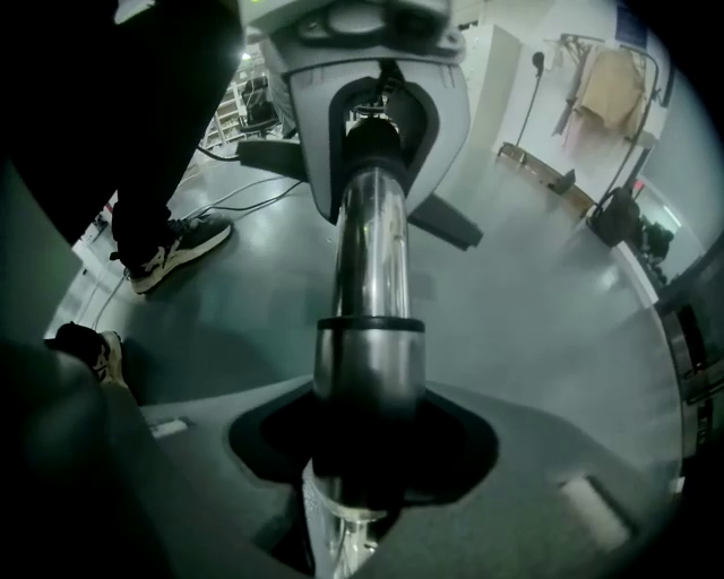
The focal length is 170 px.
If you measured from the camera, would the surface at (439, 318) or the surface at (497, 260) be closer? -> The surface at (439, 318).
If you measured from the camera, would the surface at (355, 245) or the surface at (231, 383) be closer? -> The surface at (355, 245).
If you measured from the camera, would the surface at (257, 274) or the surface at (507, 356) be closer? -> The surface at (507, 356).
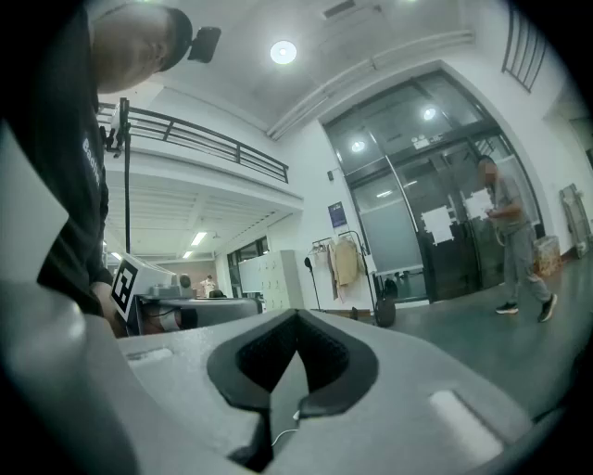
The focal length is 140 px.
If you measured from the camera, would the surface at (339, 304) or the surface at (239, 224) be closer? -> The surface at (339, 304).
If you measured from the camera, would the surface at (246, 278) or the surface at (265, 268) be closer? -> The surface at (265, 268).
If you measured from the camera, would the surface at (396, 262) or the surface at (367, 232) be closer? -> The surface at (396, 262).
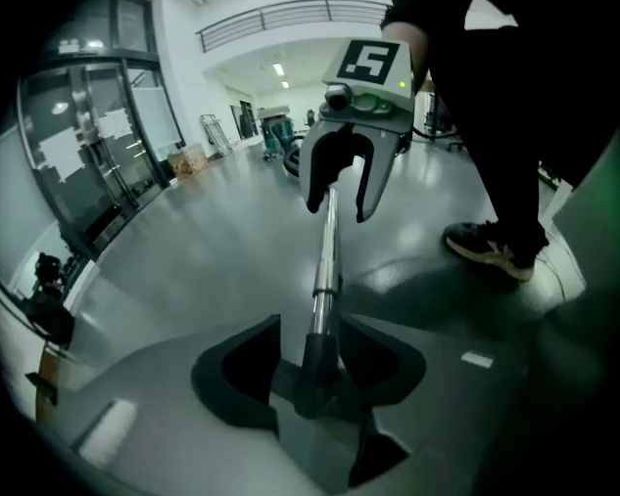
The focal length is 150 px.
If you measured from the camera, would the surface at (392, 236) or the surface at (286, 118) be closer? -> The surface at (392, 236).
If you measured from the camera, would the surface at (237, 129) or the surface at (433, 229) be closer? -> The surface at (433, 229).
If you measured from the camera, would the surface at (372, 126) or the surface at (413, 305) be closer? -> The surface at (372, 126).
